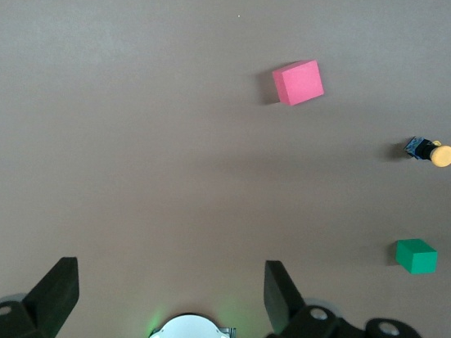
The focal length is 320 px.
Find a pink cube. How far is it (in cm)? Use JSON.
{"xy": [297, 81], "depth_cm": 52.6}
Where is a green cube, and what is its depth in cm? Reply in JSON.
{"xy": [417, 256], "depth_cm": 63.4}
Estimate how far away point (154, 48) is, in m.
0.564
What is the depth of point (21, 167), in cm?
62.1
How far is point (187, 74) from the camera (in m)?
0.578
